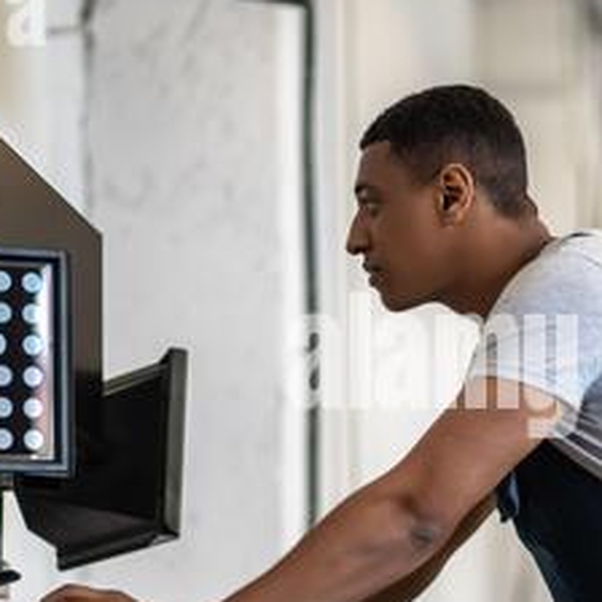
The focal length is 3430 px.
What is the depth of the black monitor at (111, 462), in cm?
303.4
